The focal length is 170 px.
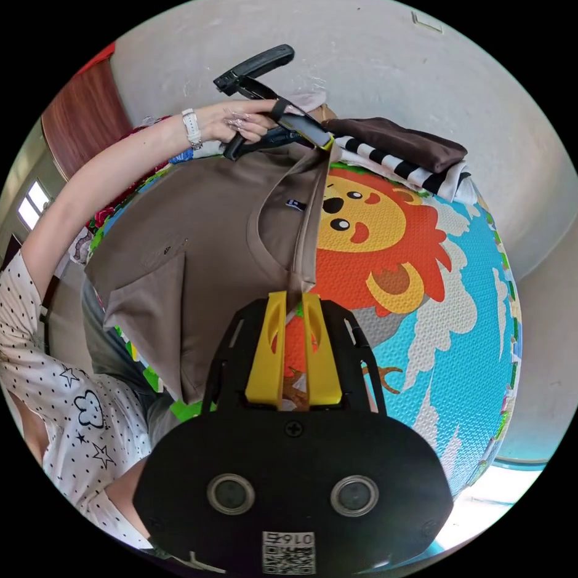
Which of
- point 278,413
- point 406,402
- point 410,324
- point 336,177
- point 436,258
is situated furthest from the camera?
point 336,177

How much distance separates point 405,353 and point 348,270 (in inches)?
5.52

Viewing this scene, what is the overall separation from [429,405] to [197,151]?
1.132 m

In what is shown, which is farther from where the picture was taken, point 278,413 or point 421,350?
point 421,350

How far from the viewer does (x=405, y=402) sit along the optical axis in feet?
0.504

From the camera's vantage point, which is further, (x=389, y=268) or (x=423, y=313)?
(x=389, y=268)

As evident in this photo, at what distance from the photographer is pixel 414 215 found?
293mm

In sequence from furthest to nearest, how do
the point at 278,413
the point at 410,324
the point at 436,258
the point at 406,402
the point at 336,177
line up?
the point at 336,177 → the point at 436,258 → the point at 410,324 → the point at 406,402 → the point at 278,413

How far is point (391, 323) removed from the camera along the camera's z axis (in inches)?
7.96

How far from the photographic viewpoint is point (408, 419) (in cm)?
14.2

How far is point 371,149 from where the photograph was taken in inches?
13.21

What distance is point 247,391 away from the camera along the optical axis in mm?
60

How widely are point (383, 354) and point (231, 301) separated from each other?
0.709ft

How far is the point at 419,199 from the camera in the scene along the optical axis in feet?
1.058

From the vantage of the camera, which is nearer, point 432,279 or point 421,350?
point 421,350

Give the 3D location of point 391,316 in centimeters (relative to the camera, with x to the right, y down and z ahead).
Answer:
(13.7, 3.5, 20.6)

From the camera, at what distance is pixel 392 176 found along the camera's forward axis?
36.2cm

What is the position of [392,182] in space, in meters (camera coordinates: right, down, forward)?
(0.275, -0.290, 0.370)

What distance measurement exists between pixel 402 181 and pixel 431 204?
9.7 cm

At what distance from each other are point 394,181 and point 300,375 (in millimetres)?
515

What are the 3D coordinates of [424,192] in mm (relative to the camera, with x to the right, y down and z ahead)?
(355, -259, 336)

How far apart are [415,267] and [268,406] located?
0.287 meters

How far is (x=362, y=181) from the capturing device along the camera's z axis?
0.375m
